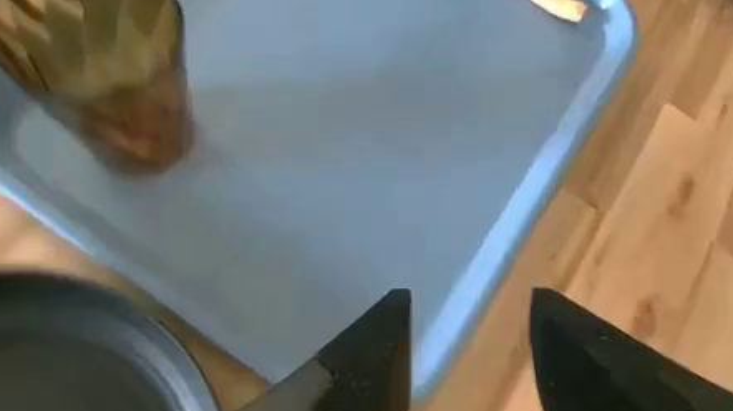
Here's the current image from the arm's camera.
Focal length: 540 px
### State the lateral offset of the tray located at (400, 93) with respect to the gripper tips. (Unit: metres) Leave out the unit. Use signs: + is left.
0.033

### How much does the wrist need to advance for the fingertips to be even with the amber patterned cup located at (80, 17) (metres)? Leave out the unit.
0.202

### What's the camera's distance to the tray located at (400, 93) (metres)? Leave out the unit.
0.425

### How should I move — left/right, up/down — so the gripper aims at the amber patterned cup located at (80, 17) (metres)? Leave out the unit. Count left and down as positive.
[0.194, -0.061]

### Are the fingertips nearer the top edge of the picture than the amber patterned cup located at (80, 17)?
no

